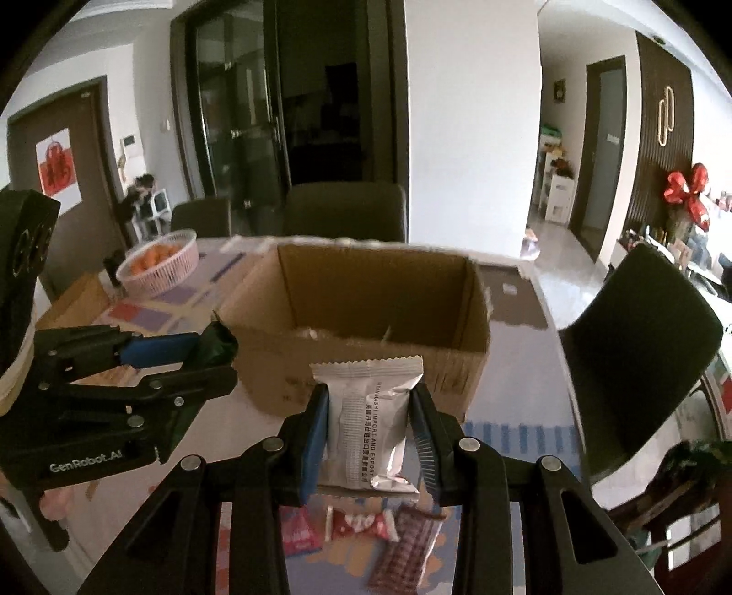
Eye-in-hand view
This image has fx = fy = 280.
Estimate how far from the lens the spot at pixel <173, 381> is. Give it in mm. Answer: 101mm.
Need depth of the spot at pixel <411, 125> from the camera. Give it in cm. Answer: 106.3cm.
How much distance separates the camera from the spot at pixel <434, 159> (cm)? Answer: 114.3cm.
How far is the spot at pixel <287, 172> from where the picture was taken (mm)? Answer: 1487mm.
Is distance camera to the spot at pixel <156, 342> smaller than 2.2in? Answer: No.
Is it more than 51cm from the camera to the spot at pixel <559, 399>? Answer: No.
